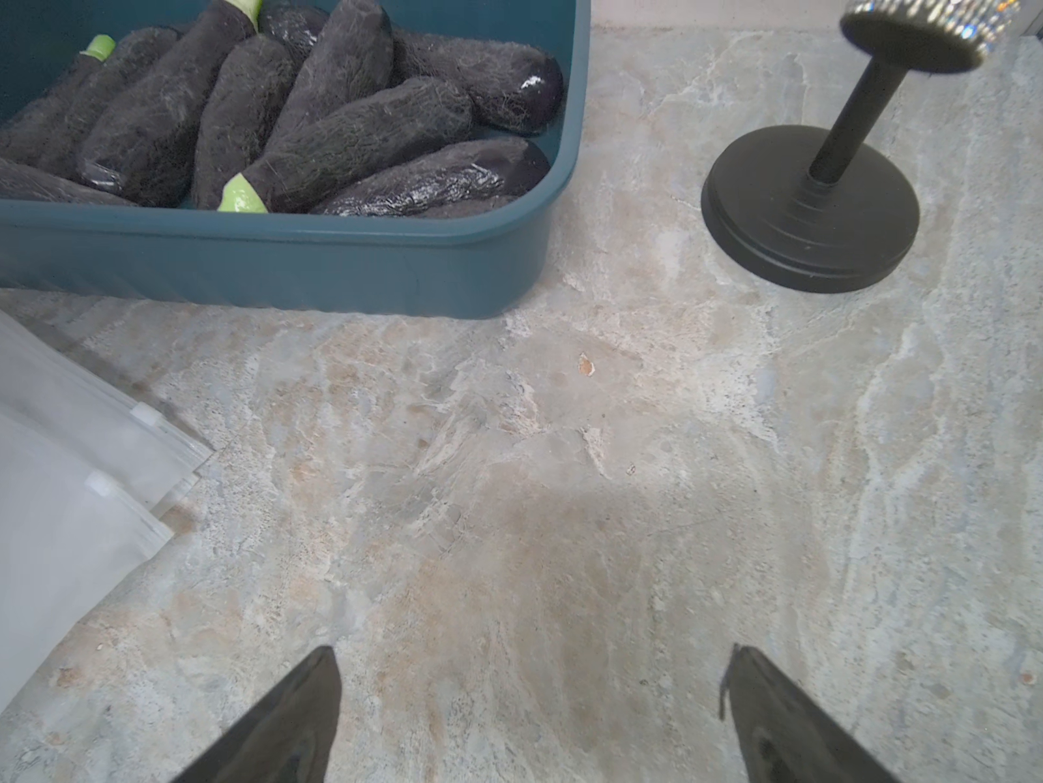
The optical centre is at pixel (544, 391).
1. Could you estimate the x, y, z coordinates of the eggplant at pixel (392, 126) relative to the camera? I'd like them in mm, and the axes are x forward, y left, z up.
[232, 74, 142]
